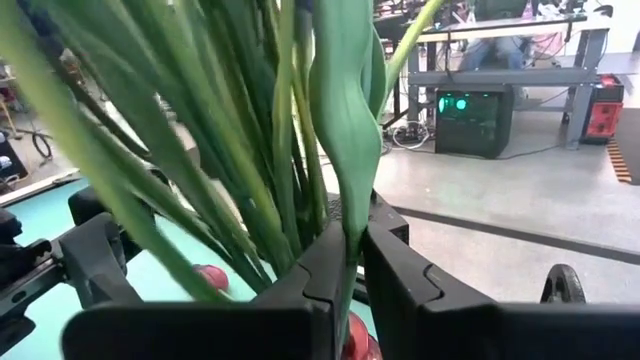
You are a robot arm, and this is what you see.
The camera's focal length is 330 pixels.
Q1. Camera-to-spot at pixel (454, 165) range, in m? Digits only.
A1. 2.27

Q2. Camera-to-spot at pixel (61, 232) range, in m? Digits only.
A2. 0.47

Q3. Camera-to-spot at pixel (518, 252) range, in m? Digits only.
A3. 1.47

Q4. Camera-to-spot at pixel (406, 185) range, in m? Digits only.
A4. 2.11

